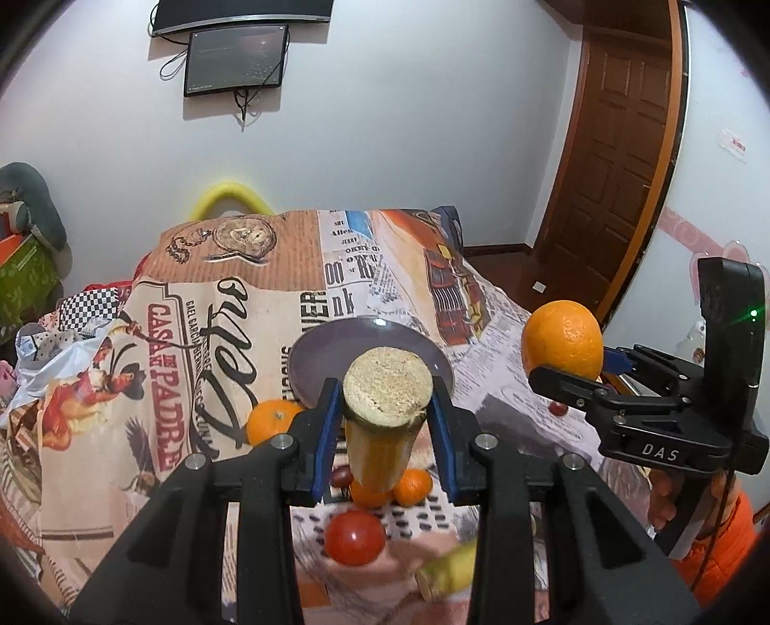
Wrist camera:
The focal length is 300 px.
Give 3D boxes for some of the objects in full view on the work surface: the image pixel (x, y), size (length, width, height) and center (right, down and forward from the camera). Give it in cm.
1. red tomato: [353, 538], [4.3, 4.2, 3.9], [-2.4, 17.6, 17.8] cm

